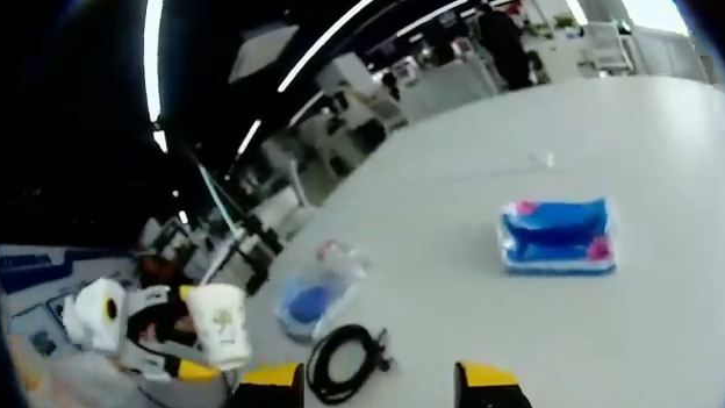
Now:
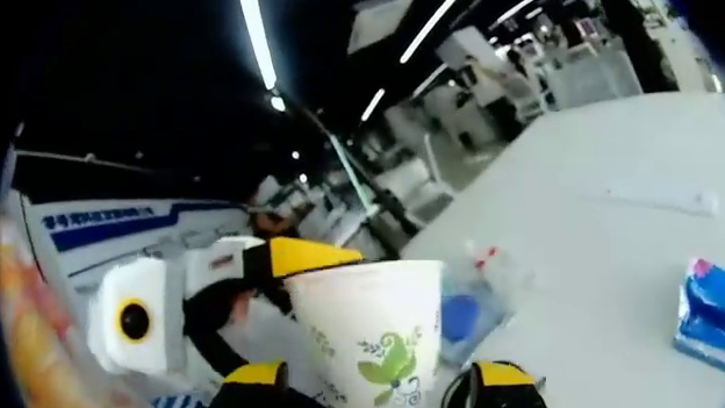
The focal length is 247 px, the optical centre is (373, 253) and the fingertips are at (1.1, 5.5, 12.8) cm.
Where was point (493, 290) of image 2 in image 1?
[337, 275]
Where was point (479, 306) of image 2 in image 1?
[328, 291]
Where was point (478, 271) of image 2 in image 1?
[321, 264]
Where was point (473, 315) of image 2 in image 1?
[323, 299]
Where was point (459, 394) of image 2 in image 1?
[321, 363]
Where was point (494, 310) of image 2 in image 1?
[339, 291]
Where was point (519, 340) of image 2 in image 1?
[362, 307]
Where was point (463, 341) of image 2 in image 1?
[314, 320]
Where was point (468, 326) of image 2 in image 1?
[319, 307]
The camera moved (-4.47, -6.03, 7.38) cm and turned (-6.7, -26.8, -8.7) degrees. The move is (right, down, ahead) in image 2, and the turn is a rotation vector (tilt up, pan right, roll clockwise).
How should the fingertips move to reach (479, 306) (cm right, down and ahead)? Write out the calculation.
Match in image 1: (328, 291)
Lens distortion: too large to triangulate
Depth ~ 32.8 cm
Right of the camera ~ 15.2 cm
Down from the camera ~ 7.6 cm
Offset = (right, down, depth) - fingertips = (15.2, 7.6, 32.8) - (1.1, 5.5, 12.8) = (14.1, 2.1, 20.0) cm
Would closing now pinch that exact spot? no
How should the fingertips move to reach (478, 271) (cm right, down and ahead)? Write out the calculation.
Match in image 1: (321, 264)
Lens distortion: too large to triangulate
Depth ~ 35.2 cm
Right of the camera ~ 15.9 cm
Down from the camera ~ 2.7 cm
Offset = (right, down, depth) - fingertips = (15.9, 2.7, 35.2) - (1.1, 5.5, 12.8) = (14.8, -2.8, 22.4) cm
Would closing now pinch that exact spot? no
